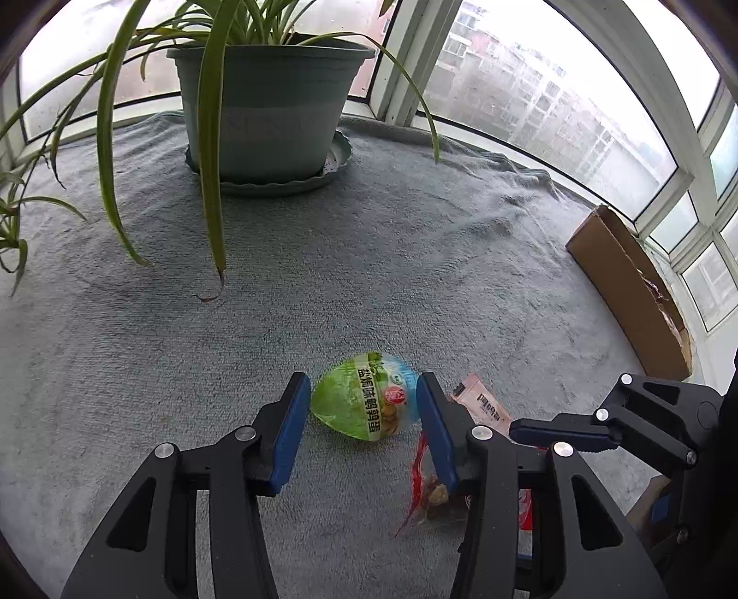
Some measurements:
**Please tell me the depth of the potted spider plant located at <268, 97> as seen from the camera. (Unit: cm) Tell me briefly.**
Around 12.3 cm.

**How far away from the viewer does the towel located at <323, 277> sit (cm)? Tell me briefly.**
Looks like 16.4 cm.

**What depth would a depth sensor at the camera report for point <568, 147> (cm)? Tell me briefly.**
Looks like 37.8 cm.

